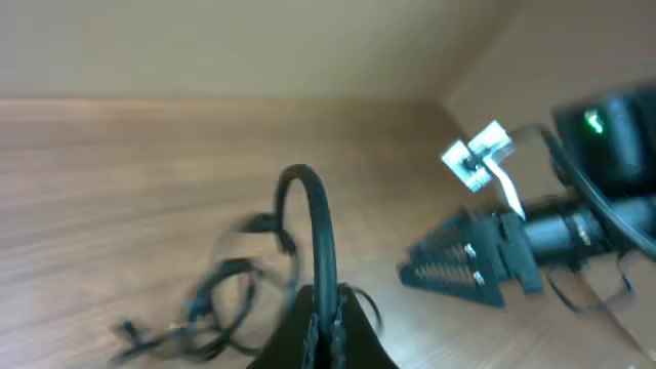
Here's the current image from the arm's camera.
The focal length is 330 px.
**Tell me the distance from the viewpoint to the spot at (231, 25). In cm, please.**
I'd estimate 51.6cm.

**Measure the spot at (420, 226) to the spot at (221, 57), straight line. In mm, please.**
My estimate is 470mm.

